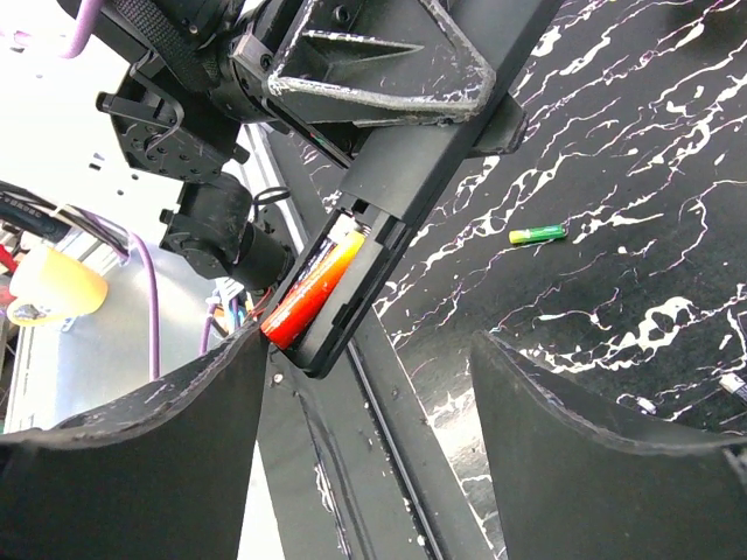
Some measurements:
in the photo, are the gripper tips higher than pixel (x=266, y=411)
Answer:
yes
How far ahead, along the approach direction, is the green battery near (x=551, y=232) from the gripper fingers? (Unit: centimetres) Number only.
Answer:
18.8
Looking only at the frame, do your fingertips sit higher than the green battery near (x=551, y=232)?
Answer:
no
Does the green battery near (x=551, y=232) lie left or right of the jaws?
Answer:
right
